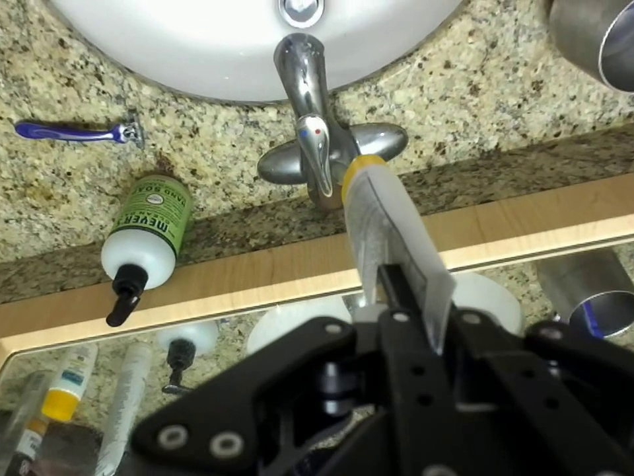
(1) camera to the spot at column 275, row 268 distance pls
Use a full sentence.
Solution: Looking through the camera, the spot at column 275, row 268 is about 47.3 centimeters away.
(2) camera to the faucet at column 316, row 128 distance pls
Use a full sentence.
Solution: Looking through the camera, the faucet at column 316, row 128 is about 37.1 centimeters away.
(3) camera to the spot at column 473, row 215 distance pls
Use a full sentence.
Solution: Looking through the camera, the spot at column 473, row 215 is about 45.6 centimeters away.
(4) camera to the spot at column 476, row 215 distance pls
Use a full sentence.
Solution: Looking through the camera, the spot at column 476, row 215 is about 45.5 centimeters away.
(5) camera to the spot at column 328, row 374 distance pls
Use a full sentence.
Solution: Looking through the camera, the spot at column 328, row 374 is about 11.8 centimeters away.
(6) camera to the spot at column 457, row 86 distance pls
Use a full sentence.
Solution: Looking through the camera, the spot at column 457, row 86 is about 47.5 centimeters away.
